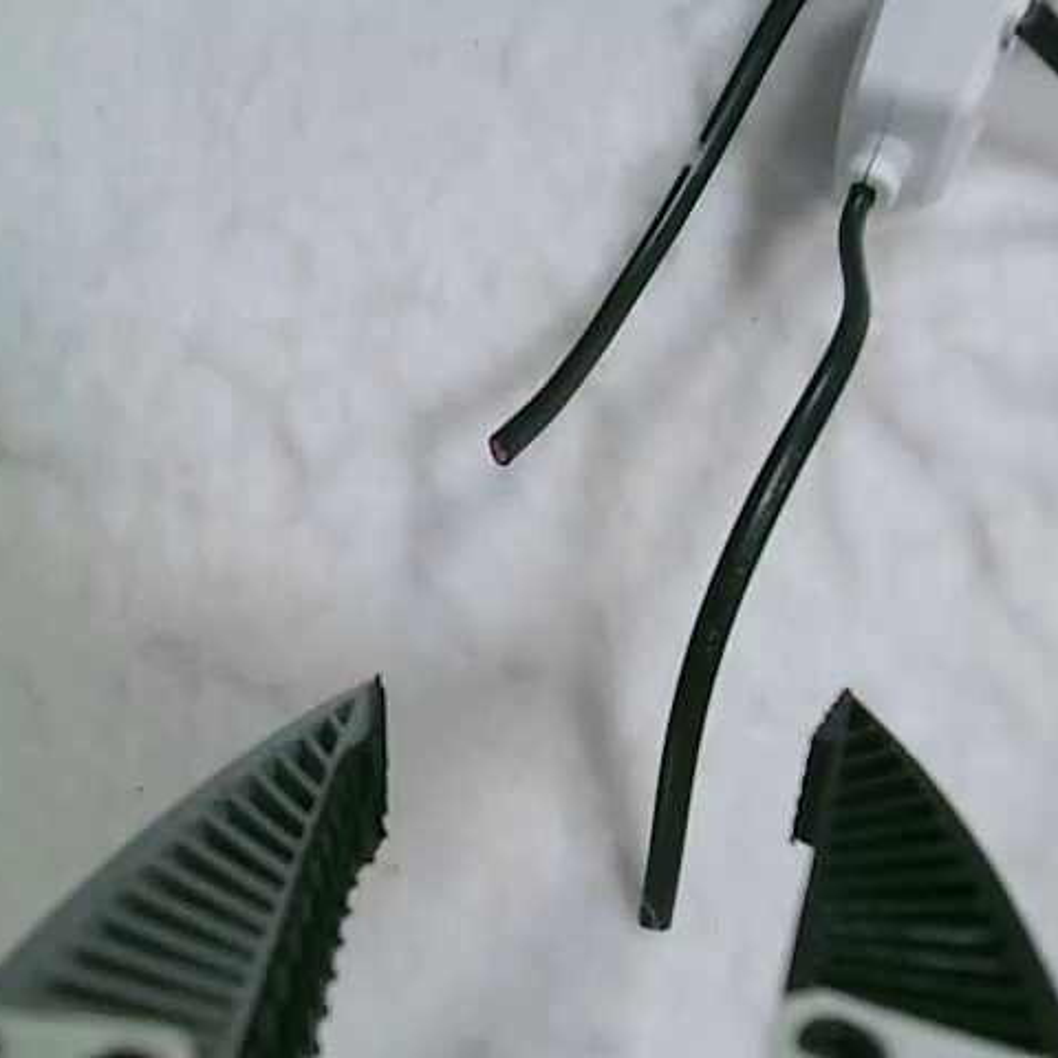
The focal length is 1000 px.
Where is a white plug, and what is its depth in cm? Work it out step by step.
Pixel: (931, 54)
Edge pixels: (851, 73), (982, 114)
Size in pixels = sqrt((982 - 851)**2 + (114 - 73)**2) = 137 px
True size ~ 1.8 cm
Distance = focal length * true size / size in pixels = 1000 * 1.8 / 137 = 13.1 cm
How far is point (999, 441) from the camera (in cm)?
14.7
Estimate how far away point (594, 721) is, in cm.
15.1
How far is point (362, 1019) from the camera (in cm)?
15.1
